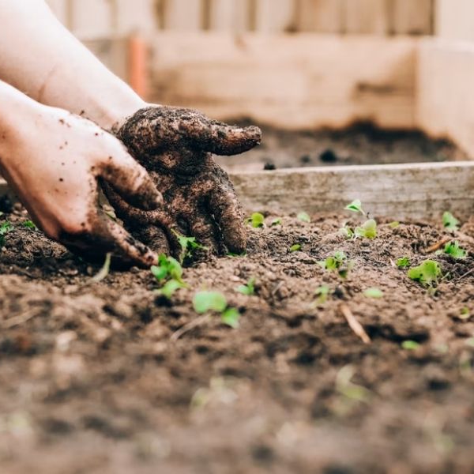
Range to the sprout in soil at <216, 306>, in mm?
The sprout in soil at <216, 306> sits about 1169 millimetres away.
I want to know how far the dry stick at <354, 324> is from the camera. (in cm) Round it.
About 118 centimetres from the camera.
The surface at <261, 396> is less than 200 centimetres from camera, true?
yes
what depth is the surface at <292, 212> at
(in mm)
1728 millimetres.
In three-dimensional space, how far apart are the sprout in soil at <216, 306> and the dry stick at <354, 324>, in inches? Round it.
They're about 5 inches apart.
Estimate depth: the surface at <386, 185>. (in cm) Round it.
I'd say 173 centimetres.
